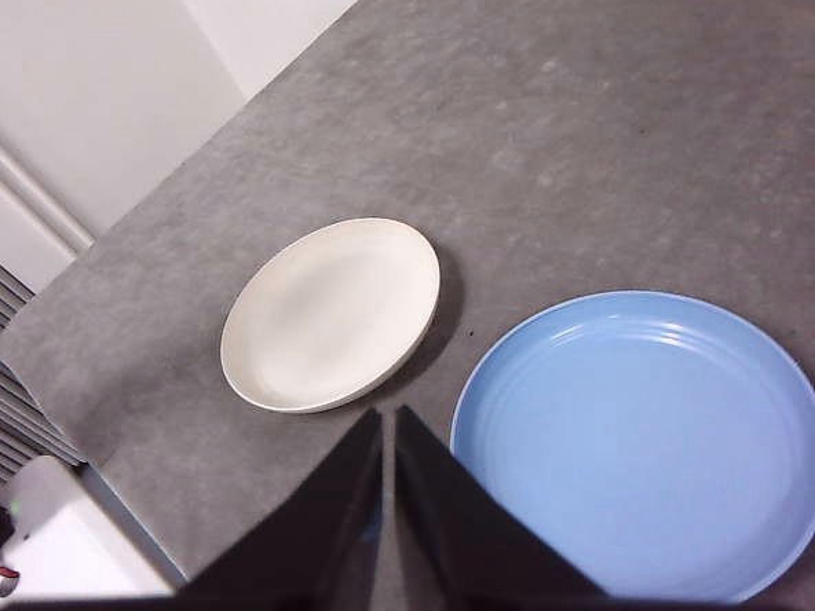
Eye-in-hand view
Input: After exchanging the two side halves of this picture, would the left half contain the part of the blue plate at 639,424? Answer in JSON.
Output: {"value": "yes"}
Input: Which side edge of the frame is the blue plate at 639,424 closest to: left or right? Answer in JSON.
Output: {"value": "right"}
